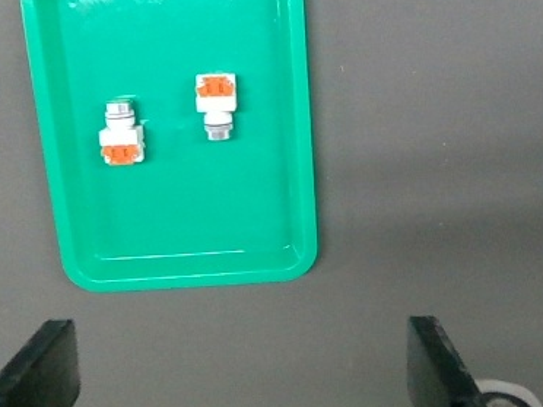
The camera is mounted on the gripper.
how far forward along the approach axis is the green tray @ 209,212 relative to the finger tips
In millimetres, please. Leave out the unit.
431
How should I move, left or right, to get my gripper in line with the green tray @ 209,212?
left
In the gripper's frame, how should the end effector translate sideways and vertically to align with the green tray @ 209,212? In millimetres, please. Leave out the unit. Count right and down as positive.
[-65, 50]
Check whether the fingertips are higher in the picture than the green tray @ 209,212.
no
